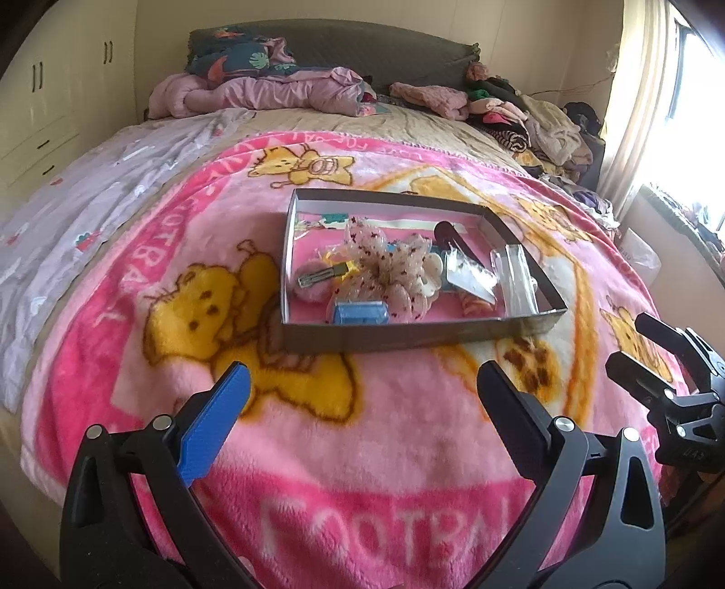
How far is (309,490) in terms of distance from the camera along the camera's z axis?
0.491 feet

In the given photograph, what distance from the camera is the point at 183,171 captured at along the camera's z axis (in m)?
0.48

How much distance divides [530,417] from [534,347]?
9.28 inches

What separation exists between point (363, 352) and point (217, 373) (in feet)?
0.40

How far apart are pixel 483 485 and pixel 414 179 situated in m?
0.52

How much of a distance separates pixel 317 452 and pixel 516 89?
2452mm

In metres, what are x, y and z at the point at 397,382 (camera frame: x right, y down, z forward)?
(0.029, 0.077, 0.220)

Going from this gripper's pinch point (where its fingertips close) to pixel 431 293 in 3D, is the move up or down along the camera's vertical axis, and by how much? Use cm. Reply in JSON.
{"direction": "up", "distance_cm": 3.1}

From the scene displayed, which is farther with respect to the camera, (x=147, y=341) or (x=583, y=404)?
(x=583, y=404)

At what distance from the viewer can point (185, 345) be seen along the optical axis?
19.4 cm

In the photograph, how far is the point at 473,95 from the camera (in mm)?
1381

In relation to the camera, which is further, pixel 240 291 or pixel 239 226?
pixel 239 226

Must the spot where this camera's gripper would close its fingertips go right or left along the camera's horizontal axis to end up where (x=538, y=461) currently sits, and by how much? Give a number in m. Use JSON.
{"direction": "right", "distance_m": 0.051}

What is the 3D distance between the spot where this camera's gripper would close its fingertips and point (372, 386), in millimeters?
95

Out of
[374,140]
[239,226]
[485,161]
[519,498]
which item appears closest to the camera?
[519,498]

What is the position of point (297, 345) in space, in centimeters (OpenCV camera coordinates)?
(-5.1, 4.4, 21.3)

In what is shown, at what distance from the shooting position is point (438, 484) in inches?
6.47

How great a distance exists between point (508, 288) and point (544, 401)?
12.7 centimetres

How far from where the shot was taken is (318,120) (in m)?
0.93

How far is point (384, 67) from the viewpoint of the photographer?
147.5 cm

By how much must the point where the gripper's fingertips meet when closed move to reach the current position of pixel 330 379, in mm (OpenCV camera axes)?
(-25, 37, 82)

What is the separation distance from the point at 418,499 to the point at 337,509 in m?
0.06

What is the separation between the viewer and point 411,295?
250 millimetres

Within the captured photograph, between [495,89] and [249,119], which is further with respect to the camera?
[495,89]

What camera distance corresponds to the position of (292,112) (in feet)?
3.33

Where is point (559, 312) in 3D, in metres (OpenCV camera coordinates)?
(0.220, 0.026, 0.253)

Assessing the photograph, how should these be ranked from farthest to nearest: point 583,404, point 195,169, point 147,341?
point 195,169, point 583,404, point 147,341
